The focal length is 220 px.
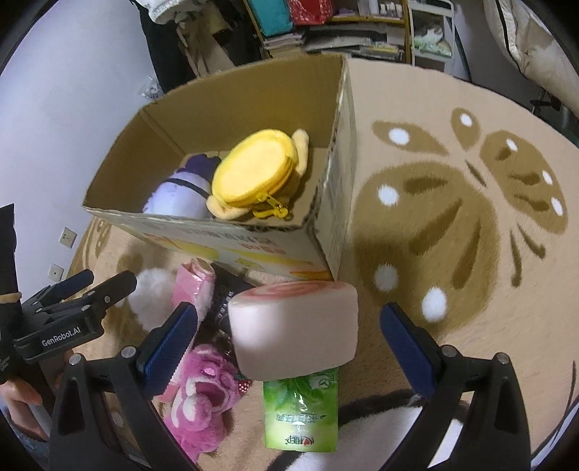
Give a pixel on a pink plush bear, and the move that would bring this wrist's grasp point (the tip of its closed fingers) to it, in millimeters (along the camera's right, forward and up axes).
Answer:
(202, 398), offset (-59, -16, -69)

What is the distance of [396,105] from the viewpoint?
0.237 m

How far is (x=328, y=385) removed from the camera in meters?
0.125

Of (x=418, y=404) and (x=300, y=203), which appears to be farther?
(x=300, y=203)

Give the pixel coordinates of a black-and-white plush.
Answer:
(380,434)

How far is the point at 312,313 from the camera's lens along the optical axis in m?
0.121

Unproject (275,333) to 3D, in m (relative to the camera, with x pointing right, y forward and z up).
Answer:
(-0.008, 0.117, -0.052)

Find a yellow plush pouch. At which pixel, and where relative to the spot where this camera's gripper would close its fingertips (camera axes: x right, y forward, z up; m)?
[253,177], offset (-0.030, 0.049, 0.088)

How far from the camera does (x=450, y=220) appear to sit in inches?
6.51

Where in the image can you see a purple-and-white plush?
[181,195]

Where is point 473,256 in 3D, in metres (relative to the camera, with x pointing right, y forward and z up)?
(0.163, 0.148, -0.014)

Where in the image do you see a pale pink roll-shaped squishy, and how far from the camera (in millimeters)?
[295,326], 119 millimeters

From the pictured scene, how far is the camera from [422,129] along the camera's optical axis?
20.9 cm

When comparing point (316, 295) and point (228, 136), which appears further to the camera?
point (228, 136)

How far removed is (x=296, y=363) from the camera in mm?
116

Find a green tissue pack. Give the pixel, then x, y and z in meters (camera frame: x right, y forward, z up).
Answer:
(302,413), at (0.009, 0.119, -0.117)

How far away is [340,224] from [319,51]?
3.594 feet

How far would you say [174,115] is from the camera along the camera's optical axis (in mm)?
210

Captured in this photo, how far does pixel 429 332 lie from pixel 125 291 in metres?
0.242

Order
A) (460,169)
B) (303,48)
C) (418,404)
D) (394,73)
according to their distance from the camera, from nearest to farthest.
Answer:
1. (418,404)
2. (460,169)
3. (394,73)
4. (303,48)

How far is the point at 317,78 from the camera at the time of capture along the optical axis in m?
0.142

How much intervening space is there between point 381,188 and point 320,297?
0.426 feet

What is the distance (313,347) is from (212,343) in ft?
0.356
